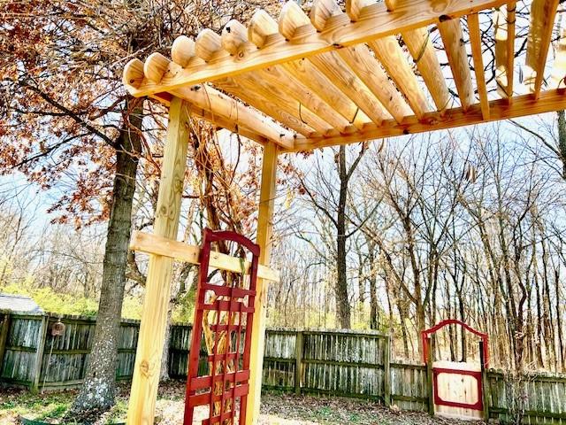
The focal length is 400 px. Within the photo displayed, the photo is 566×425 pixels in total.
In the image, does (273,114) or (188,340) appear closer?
(273,114)

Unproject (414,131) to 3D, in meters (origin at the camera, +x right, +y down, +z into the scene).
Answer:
(0.70, -0.43, 2.13)

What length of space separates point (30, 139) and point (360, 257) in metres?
6.47

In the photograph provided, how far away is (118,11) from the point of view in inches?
115

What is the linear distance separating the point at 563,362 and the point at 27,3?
8413 mm

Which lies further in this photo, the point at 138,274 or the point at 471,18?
the point at 138,274

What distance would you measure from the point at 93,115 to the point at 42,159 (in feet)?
3.47

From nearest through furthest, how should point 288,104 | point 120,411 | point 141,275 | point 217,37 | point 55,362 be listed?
point 217,37, point 288,104, point 120,411, point 55,362, point 141,275

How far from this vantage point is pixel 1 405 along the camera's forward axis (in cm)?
465

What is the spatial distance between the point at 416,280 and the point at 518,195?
229 cm

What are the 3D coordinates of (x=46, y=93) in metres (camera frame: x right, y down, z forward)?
(-2.55, -1.28, 4.34)

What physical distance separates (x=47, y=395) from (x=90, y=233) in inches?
235

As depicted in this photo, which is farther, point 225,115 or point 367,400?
point 367,400

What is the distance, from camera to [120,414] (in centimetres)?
429

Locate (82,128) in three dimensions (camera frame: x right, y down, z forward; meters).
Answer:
(-2.53, -1.06, 5.07)

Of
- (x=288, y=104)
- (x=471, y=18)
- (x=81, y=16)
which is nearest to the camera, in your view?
(x=471, y=18)

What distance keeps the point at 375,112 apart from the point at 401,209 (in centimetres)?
603

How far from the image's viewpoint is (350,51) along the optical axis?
4.93ft

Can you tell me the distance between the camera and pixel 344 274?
7270 millimetres

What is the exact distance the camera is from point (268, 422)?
445cm

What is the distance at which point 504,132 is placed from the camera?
7.40m

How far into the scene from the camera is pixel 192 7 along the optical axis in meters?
2.97

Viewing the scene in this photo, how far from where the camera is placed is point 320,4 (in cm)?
130
